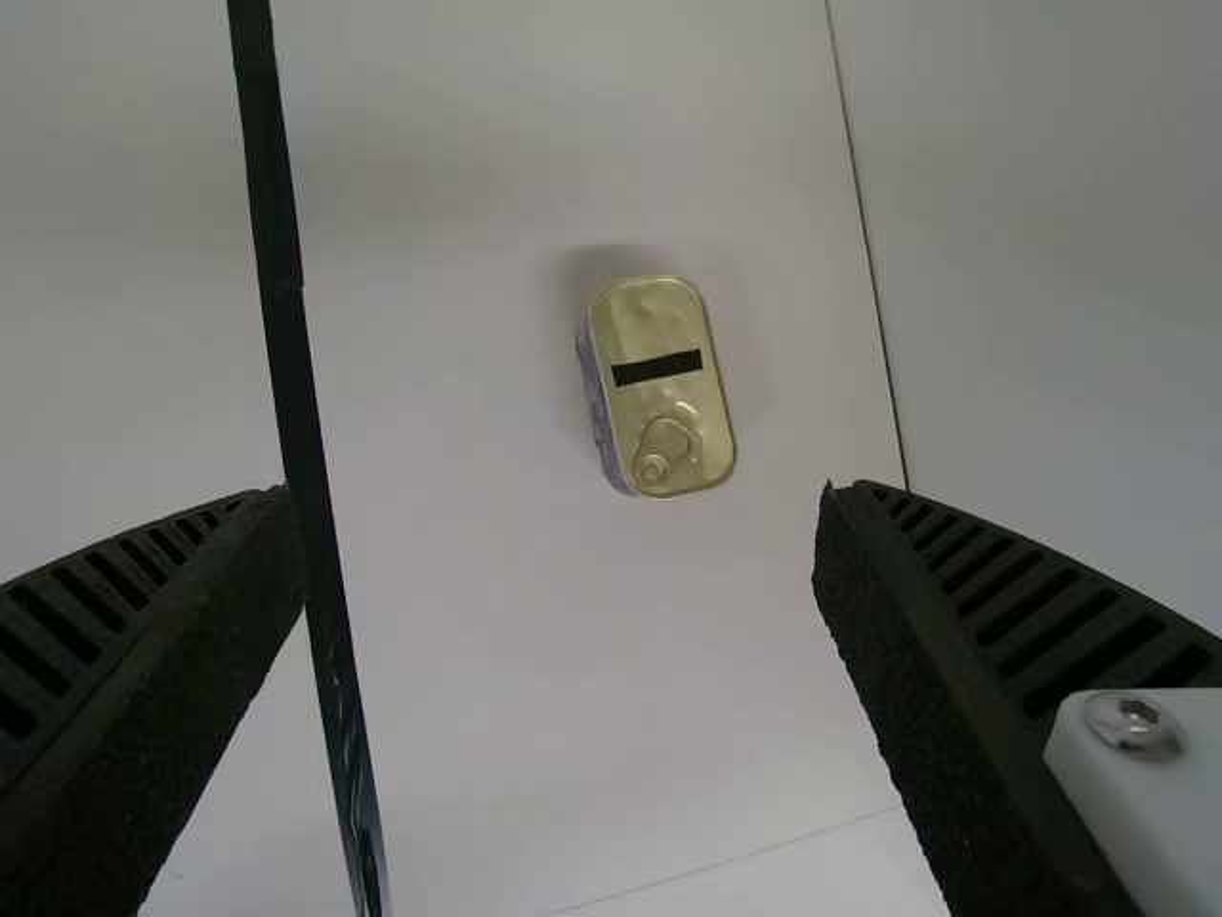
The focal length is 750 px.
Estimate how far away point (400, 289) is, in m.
0.36
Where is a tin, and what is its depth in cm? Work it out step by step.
Pixel: (663, 390)
Edges: (633, 279), (676, 494)
Size in pixels = √((676 − 633)² + (494 − 279)²) = 219 px
Real size ≈ 9.9 cm
Distance = focal length × real size / size in pixels = 750 × 9.9 / 219 = 33.9 cm
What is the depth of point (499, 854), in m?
0.35
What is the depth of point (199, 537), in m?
0.10
